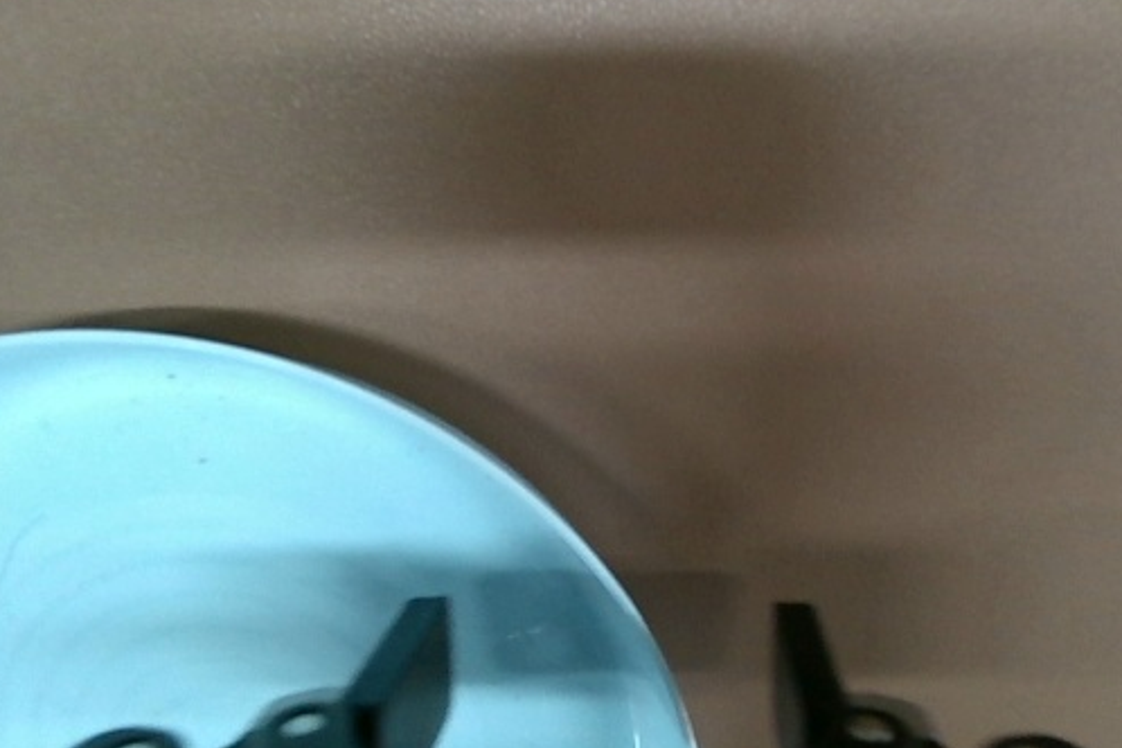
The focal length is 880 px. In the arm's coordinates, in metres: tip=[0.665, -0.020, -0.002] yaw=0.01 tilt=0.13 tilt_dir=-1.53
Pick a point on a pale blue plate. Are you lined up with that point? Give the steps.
Pale blue plate: at (197, 523)
Spot straight below the gripper: (617, 647)
Offset right in the image ≈ -0.075 m
Offset up in the image ≈ 0.028 m
Image right, in the arm's axes = (cos(yaw), sin(yaw)) = (cos(0.01), sin(0.01)) = (1.000, 0.010)
Image up, in the arm's axes = (-sin(yaw), cos(yaw)) = (-0.010, 1.000)
Move = offset right × image right + offset up × image up = -0.075 × (1.000, 0.010) + 0.028 × (-0.010, 1.000) = (-0.075, 0.027) m
New position = tip + move = (0.665, -0.020) + (-0.075, 0.027) = (0.590, 0.007) m
Distance to move = √((-0.075)² + 0.027²) = 0.080 m
Lined up (within 0.02 m)? 0.080 ≥ 0.02, so no
